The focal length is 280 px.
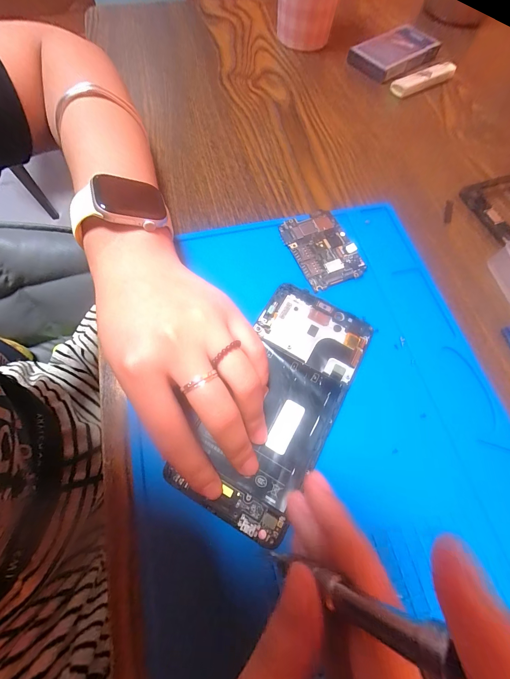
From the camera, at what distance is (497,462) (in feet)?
0.55

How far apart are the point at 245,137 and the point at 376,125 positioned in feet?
0.43

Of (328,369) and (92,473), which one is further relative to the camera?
(92,473)

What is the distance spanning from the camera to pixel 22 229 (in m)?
0.41

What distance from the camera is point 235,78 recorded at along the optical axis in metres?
0.30

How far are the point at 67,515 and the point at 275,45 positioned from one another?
1.940 ft

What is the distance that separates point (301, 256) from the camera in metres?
0.21

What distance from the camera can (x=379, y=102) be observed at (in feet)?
0.97

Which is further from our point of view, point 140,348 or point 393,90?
point 393,90

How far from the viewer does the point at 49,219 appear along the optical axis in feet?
1.34

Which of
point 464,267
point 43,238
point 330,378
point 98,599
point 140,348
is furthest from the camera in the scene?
point 43,238

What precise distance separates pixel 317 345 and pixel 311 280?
52 millimetres

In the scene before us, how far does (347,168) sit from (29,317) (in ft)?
1.71

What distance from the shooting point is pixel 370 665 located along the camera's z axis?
76mm

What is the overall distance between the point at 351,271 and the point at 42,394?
39.4 centimetres

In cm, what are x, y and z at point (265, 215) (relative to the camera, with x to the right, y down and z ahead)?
(0.9, -10.7, 23.8)

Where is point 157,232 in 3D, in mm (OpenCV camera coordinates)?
(-61, -67, 174)

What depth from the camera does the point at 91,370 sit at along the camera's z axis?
42.5 cm

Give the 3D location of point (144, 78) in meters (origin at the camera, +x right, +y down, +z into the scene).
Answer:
(-0.123, -0.292, 0.308)

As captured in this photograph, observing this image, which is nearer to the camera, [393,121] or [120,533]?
[120,533]

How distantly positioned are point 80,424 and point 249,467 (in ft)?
0.94

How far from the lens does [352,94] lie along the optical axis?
297 mm

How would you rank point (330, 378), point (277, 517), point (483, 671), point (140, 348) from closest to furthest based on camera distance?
point (483, 671)
point (140, 348)
point (277, 517)
point (330, 378)
